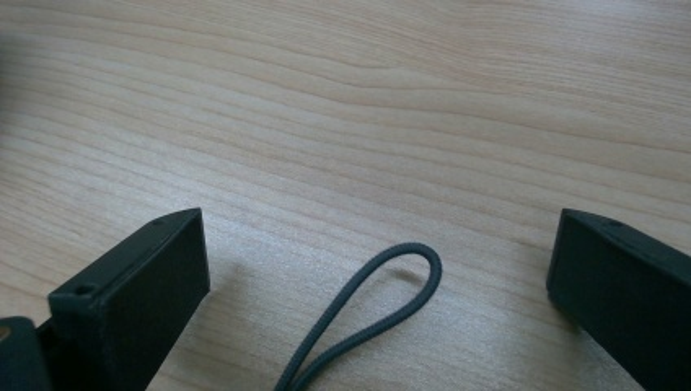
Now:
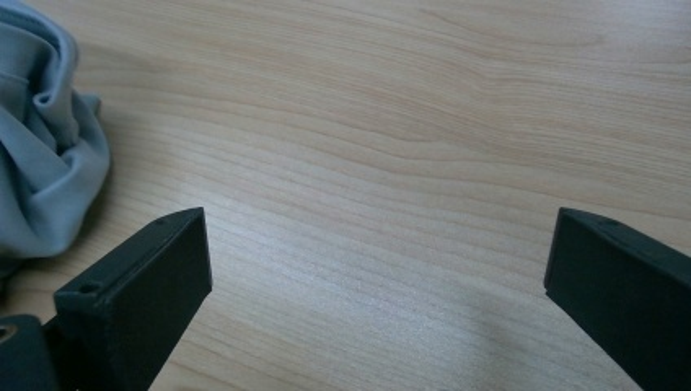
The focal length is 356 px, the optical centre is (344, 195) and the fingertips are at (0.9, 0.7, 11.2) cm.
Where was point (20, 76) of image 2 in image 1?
out of view
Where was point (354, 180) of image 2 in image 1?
[295, 111]
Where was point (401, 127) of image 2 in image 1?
[355, 53]
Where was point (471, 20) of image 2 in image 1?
out of view
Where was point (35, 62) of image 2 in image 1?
out of view
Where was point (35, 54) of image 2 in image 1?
out of view
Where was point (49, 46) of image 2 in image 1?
out of view
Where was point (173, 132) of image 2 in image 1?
[74, 59]
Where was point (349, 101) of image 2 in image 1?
[294, 24]
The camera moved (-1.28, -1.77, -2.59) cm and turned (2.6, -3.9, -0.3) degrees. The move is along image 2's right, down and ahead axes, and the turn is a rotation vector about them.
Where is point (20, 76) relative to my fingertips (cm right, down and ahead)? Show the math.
In image 1: out of view, so can't triangulate
Depth ≈ 13.0 cm
Right of the camera ≈ -12.0 cm
Down from the camera ≈ -4.4 cm
Offset = (right, down, depth) − fingertips = (-12.0, -4.4, 13.0) − (0.9, 0.7, 11.2) = (-12.9, -5.1, 1.8) cm
Is that point where the fingertips would close? no
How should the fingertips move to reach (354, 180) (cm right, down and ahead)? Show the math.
In image 1: (295, 111)
Lens distortion: small
Without the rotation = (295, 111) rotated by (-2.6, 3.9, 0.3) degrees = (320, 128)
Shift in y = 128 − 180 = -52 px
Pixels from centre = 128 − 195 = -67 px
Depth = (focal length × move down − pixels from centre × move ahead) ÷ shift = (356 × (-1.77) − (-67) × (-2.59)) ÷ (-52) = (-630.12 − 173.53) ÷ (-52) = -803.65 ÷ (-52) = 15.5 cm
Right of the camera = (x − centre x) × depth ÷ focal length = (354 − 344) × 15.5 ÷ 356 = 0.4 cm
Down from the camera = (y − centre y) × depth ÷ focal length = (180 − 195) × 15.5 ÷ 356 = -0.7 cm
Offset = (right, down, depth) − fingertips = (0.4, -0.7, 15.5) − (0.9, 0.7, 11.2) = (-0.5, -1.4, 4.3) cm
Is that point where the fingertips would close? no
